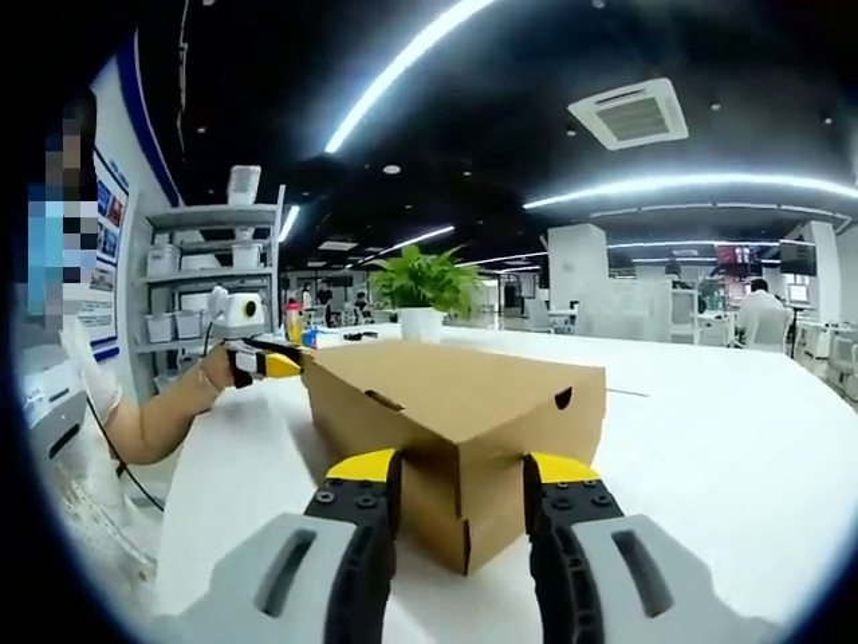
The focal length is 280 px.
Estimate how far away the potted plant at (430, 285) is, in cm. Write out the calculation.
Real span ≈ 26.2 cm
Edges: (394, 308), (464, 265)
Apparent span = √((464 − 394)² + (308 − 265)²) = 82 px
Distance = focal length × real span ÷ apparent span = 280 × 26.2 ÷ 82 = 89.5 cm
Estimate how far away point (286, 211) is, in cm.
365.1
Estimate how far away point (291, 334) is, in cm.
97.5
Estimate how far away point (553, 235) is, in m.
4.856
